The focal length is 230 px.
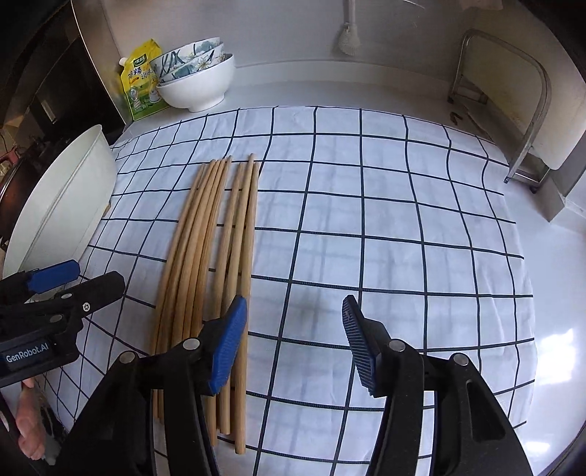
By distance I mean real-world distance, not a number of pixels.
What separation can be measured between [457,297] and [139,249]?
10.49 inches

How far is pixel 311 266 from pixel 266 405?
3.77 inches

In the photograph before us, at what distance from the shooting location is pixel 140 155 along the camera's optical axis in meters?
0.251

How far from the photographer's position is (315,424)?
10.3 centimetres

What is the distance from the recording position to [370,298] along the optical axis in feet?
0.449

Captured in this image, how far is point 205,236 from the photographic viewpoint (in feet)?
0.547

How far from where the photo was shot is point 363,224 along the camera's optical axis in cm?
16.3

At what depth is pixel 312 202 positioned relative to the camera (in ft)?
0.583

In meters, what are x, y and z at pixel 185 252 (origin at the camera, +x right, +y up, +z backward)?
(-0.084, -0.002, -0.162)

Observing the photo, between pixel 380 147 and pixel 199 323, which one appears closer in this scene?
pixel 199 323

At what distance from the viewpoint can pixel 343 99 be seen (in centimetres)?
26.9

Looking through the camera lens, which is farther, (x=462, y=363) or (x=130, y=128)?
(x=130, y=128)

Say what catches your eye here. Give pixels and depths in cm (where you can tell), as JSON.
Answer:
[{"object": "counter", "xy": [549, 293]}, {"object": "checked cloth", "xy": [366, 220], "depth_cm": 16.4}]

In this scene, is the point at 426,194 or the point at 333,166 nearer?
the point at 426,194

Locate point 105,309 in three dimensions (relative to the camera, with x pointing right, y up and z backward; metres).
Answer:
(-0.174, -0.055, -0.148)

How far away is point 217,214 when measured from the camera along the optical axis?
0.178 m

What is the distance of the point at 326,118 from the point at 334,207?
4.08 inches

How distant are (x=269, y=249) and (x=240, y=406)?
0.357 ft
